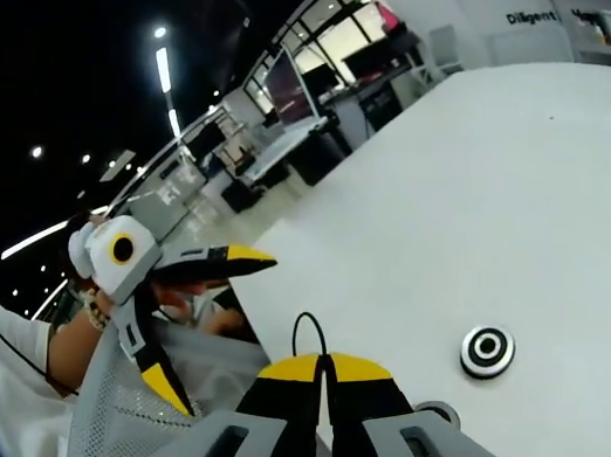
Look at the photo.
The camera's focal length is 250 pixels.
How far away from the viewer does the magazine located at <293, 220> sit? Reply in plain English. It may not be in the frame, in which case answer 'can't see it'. can't see it
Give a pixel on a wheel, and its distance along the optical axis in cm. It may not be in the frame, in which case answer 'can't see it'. <486, 350>, 12.4 centimetres
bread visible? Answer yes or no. no
